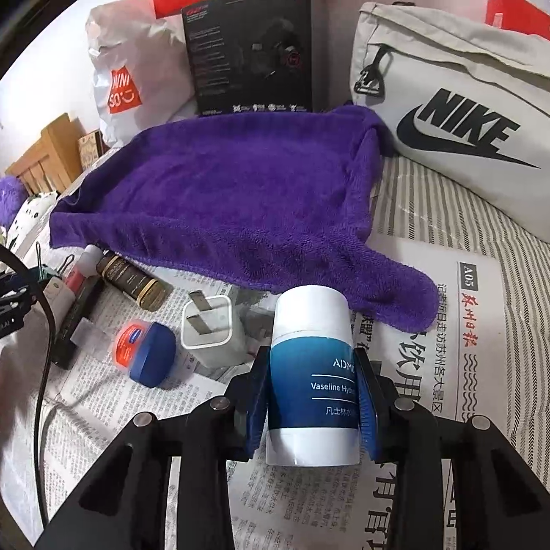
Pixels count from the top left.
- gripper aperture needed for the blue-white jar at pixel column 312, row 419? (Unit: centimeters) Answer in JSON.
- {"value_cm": 3.3}
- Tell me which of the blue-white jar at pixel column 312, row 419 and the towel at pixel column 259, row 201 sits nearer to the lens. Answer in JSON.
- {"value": "blue-white jar"}
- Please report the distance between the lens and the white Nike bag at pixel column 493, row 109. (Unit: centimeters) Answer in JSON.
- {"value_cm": 14.4}
